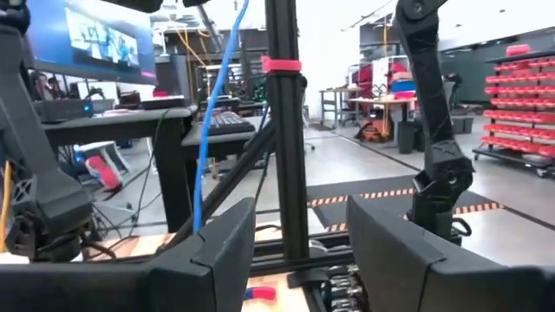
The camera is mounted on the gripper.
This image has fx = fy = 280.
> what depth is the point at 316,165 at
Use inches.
137.7 inches
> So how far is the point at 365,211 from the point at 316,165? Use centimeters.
343.6 centimeters
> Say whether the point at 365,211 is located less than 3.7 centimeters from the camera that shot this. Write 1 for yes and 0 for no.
0
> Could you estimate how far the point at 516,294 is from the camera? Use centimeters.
4.0 centimeters
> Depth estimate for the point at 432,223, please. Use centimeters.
45.5 centimeters
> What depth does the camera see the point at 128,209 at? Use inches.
97.0 inches
